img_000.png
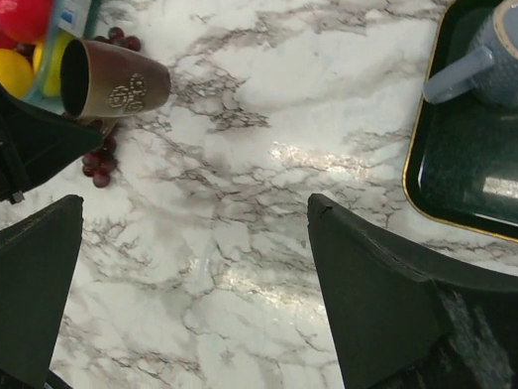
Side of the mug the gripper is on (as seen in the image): right
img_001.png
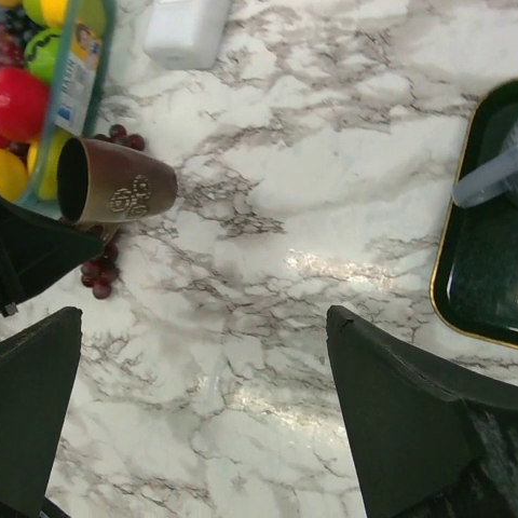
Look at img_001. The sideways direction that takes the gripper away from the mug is right.
